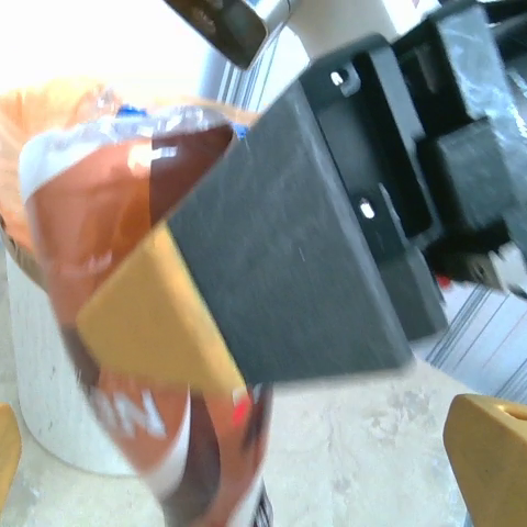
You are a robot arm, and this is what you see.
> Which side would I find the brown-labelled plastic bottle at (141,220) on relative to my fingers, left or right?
left
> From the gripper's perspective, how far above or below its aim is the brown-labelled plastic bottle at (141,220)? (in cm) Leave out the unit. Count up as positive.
+3.8
